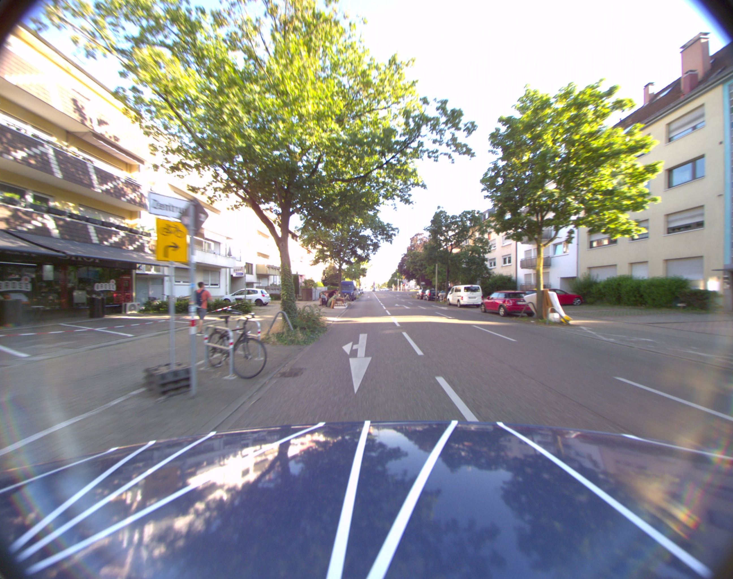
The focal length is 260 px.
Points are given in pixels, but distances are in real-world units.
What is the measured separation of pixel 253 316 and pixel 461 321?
11270 mm

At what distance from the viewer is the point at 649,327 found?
1043cm

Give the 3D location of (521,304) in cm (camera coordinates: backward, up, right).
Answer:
(-1357, -65, 811)

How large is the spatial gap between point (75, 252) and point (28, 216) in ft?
6.20

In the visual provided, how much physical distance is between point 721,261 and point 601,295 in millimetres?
6284

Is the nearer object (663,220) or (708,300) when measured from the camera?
(708,300)

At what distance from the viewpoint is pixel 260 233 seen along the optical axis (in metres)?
33.3

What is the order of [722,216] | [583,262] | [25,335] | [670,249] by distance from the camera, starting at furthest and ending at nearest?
[583,262]
[670,249]
[722,216]
[25,335]

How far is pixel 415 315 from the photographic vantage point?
14.3m

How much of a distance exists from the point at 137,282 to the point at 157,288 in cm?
153

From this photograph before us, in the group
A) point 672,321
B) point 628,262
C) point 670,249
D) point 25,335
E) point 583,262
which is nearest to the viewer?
point 25,335

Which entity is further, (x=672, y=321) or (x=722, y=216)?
(x=722, y=216)

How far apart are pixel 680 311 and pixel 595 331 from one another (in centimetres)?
938

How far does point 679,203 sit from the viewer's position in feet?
49.2

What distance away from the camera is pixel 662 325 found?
10.8m

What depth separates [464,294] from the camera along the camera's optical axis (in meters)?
20.3

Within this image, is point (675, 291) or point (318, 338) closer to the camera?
point (318, 338)

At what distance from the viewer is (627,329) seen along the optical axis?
10.2 metres

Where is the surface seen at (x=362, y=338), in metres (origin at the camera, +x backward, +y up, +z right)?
(-8.56, -1.52, -0.18)

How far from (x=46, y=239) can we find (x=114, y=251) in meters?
2.44

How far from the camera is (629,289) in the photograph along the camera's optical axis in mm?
16680

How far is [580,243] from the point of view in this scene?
22095mm

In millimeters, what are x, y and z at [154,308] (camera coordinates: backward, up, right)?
(-15208, -955, -12629)
